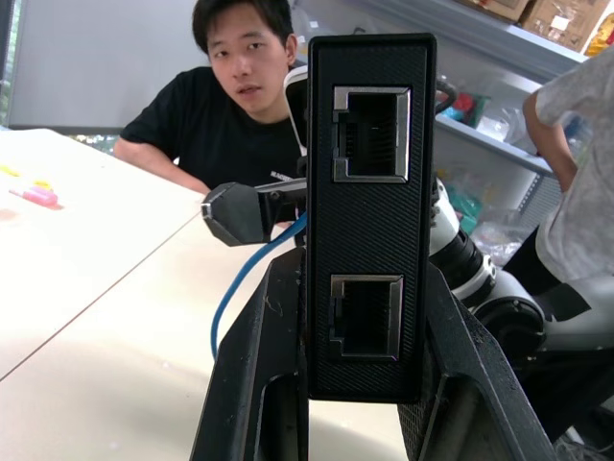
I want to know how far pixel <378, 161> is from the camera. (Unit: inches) 2.7 inches
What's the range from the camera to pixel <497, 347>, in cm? 6.7 centimeters
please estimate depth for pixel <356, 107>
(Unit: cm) 6.7 centimeters
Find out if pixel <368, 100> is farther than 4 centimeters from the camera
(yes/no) Yes
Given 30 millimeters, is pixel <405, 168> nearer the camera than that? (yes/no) No
